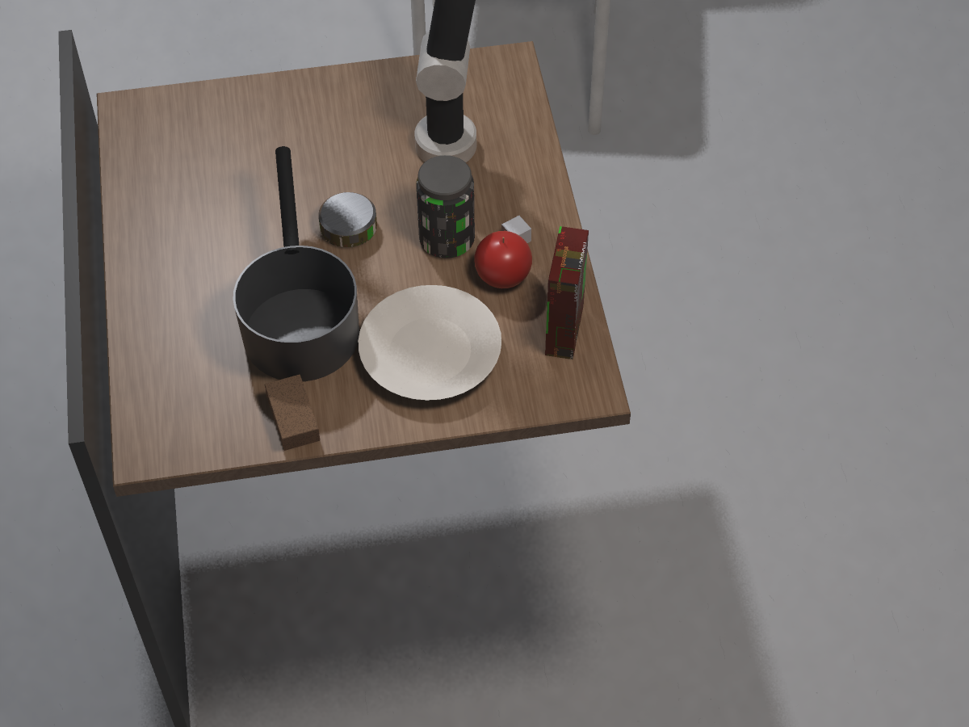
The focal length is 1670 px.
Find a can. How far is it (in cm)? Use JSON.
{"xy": [347, 220], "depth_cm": 245.6}
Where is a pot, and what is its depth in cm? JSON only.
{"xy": [296, 300], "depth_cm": 240.8}
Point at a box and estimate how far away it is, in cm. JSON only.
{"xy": [566, 292], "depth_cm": 223.0}
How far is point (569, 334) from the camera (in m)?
2.303
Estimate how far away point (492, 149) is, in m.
2.586
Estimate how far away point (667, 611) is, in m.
3.008
